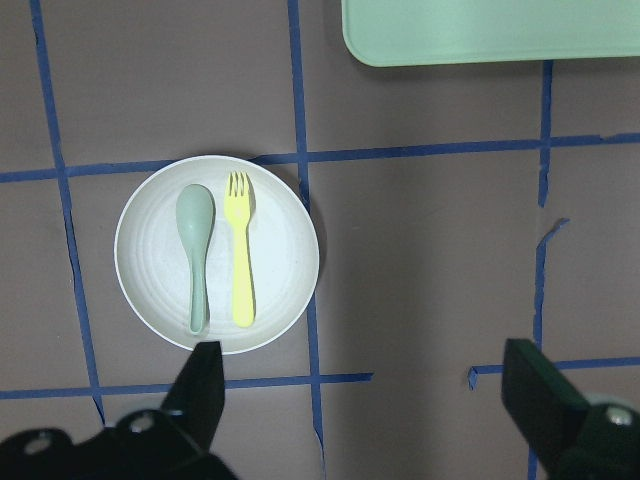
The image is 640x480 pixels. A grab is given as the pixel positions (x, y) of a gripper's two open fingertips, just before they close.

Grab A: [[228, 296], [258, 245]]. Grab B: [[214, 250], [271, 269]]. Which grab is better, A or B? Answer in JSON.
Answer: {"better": "B", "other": "slips"}

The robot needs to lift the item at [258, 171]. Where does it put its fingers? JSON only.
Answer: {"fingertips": [[219, 251], [267, 290]]}

